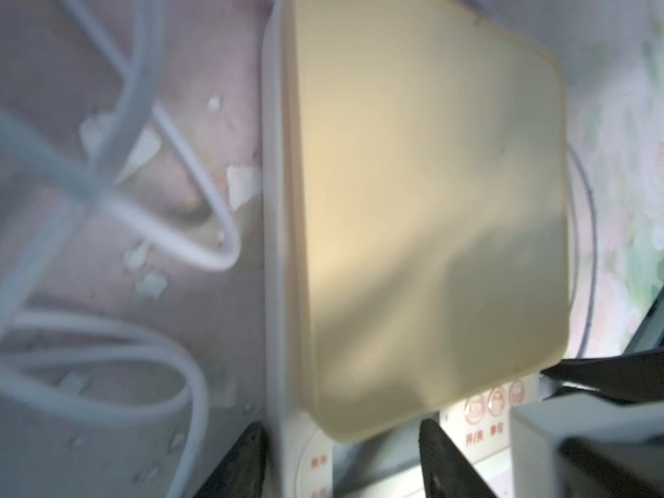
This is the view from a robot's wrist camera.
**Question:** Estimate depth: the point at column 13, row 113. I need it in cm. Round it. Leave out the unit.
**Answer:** 7

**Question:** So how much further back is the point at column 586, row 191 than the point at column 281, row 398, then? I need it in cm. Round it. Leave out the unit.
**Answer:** 11

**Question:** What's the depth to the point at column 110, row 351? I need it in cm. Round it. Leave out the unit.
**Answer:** 8

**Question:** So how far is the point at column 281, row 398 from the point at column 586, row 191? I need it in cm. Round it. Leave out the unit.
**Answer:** 24

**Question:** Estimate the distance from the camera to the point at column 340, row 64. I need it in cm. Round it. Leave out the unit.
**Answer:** 8

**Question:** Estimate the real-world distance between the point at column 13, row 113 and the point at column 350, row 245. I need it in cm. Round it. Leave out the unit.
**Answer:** 9

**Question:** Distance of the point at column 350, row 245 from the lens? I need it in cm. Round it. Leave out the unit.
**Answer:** 8

